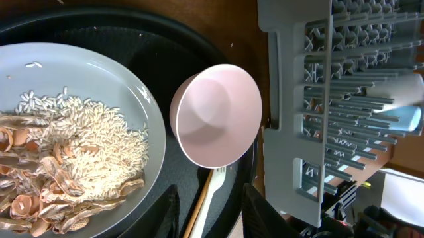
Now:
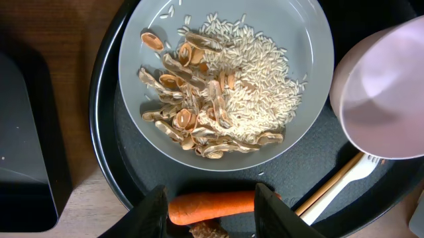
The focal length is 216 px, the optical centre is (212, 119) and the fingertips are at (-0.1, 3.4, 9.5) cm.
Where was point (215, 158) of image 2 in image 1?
[80, 228]
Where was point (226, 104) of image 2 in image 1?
[71, 174]
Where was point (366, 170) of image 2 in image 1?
[220, 180]
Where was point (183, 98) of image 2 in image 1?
[15, 183]
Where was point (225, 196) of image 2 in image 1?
out of view
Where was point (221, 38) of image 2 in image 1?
[45, 112]
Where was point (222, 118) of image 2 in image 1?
[71, 187]
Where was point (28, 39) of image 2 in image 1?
out of view
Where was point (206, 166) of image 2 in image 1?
out of view
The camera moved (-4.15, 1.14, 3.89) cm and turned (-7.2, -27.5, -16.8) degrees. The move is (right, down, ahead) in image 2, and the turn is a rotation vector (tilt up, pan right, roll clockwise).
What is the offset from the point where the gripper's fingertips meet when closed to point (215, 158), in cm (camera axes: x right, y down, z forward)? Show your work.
Same point in image 1: (80, 228)
Lens distortion: small
With the camera's turn undone = (80, 228) rotated by (7.2, 27.5, 16.8) degrees = (182, 161)
Disparity in x = 182 − 215 = -33 px
Pixels from centre = 182 − 212 = -30 px
Depth = (focal length × move right − pixels from centre × move ahead) ÷ disparity = (216 × (-4.15) − (-30) × 3.89) ÷ (-33) = (-896.4 − (-116.7)) ÷ (-33) = -779.7 ÷ (-33) = 23.6 cm
Right of the camera = (x − centre x) × depth ÷ focal length = (215 − 212) × 23.6 ÷ 216 = 0.3 cm
Down from the camera = (y − centre y) × depth ÷ focal length = (158 − 119) × 23.6 ÷ 216 = 4.3 cm
From the fingertips = (right, down, depth) − fingertips = (0.3, 4.3, 23.6) − (-0.1, 3.4, 9.5) = (0.4, 0.9, 14.1) cm
Would the fingertips close on that exact spot? no
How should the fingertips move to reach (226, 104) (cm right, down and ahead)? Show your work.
Same point in image 1: (71, 174)
Lens distortion: small
With the camera's turn undone = (71, 174) rotated by (7.2, 27.5, 16.8) degrees = (186, 117)
Disparity in x = 186 − 226 = -40 px
Pixels from centre = 186 − 212 = -26 px
Depth = (focal length × move right − pixels from centre × move ahead) ÷ disparity = (216 × (-4.15) − (-26) × 3.89) ÷ (-40) = (-896.4 − (-101.14)) ÷ (-40) = -795.26 ÷ (-40) = 19.9 cm
Right of the camera = (x − centre x) × depth ÷ focal length = (226 − 212) × 19.9 ÷ 216 = 1.3 cm
Down from the camera = (y − centre y) × depth ÷ focal length = (104 − 119) × 19.9 ÷ 216 = -1.4 cm
From the fingertips = (right, down, depth) − fingertips = (1.3, -1.4, 19.9) − (-0.1, 3.4, 9.5) = (1.4, -4.8, 10.4) cm
Would the fingertips close on that exact spot? no
